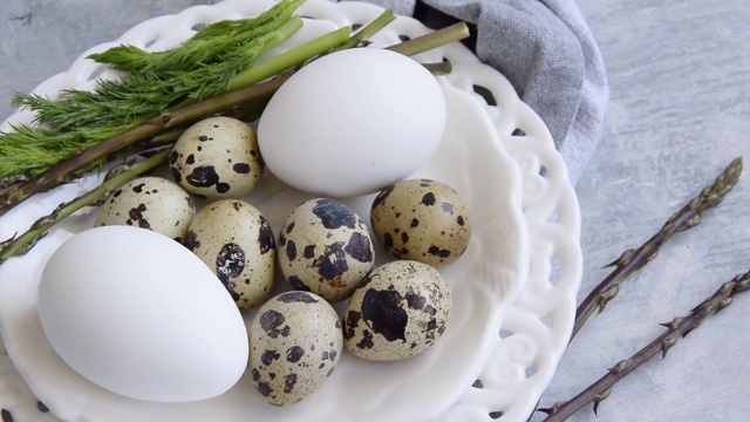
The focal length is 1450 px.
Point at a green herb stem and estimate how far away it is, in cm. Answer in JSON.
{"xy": [291, 58], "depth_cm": 42.9}
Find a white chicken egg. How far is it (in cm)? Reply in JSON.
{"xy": [141, 317], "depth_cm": 36.0}
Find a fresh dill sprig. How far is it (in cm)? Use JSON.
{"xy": [148, 88], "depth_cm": 41.5}
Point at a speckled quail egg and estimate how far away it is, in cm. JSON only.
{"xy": [293, 346], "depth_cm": 36.7}
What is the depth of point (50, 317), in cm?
36.7
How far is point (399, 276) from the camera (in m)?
0.38
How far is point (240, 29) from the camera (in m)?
0.43
